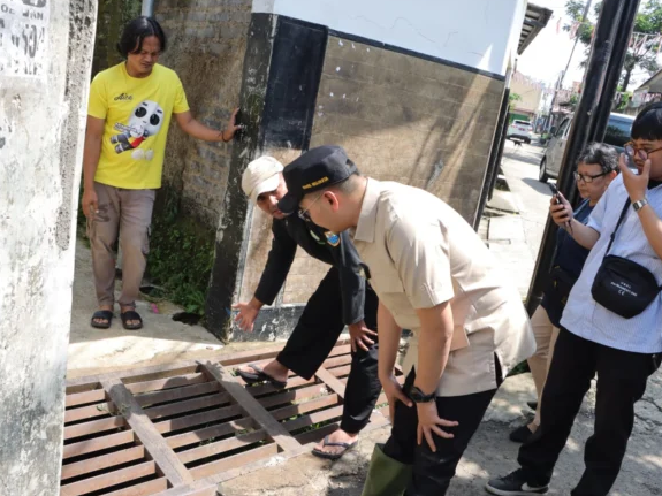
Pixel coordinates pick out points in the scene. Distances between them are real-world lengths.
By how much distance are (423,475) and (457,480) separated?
3.03 ft

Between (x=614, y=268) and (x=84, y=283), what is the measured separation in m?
3.56

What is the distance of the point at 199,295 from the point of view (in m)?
4.30

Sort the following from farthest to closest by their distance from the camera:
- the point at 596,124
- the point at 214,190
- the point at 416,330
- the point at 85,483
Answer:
the point at 214,190 → the point at 596,124 → the point at 85,483 → the point at 416,330

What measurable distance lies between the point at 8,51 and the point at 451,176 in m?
3.74

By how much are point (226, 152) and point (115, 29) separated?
2.24m

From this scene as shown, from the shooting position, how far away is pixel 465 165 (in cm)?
489

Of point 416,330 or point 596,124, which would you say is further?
point 596,124

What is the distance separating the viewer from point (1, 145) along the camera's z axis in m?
1.58

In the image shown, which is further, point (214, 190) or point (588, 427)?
point (214, 190)

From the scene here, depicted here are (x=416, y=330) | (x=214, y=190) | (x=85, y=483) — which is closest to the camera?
(x=416, y=330)

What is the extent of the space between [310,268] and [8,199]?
2.68 meters

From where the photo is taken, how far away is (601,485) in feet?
7.85

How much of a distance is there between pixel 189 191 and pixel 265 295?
176 centimetres

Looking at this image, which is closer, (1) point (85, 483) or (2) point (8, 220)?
(2) point (8, 220)

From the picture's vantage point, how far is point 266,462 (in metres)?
2.80

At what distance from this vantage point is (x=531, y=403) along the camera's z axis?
11.8 ft

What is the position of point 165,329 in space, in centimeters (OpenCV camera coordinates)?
(-107, 53, 397)

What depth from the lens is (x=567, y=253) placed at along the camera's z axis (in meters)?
2.97

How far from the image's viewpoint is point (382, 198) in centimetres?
181

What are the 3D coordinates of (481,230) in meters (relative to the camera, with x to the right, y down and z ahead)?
(2.17, -0.25, 8.79)

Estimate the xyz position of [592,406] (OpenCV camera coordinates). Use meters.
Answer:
(1.59, 0.97, 3.72)

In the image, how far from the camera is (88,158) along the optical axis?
3.62 m
